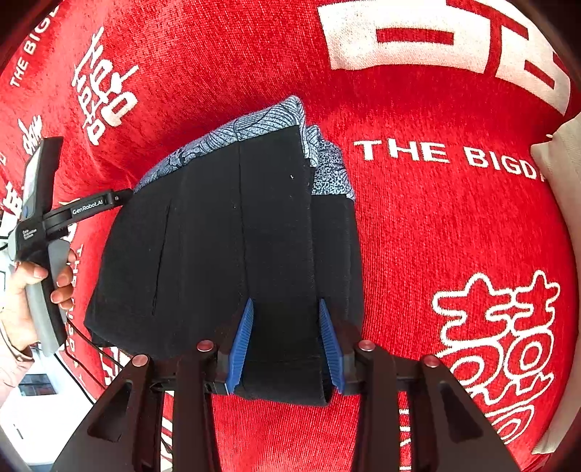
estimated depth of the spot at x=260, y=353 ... 0.126 meters
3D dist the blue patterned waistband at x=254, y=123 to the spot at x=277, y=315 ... 0.164 meters
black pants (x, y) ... x=218, y=236
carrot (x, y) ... no carrot visible
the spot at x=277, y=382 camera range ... 0.117 meters
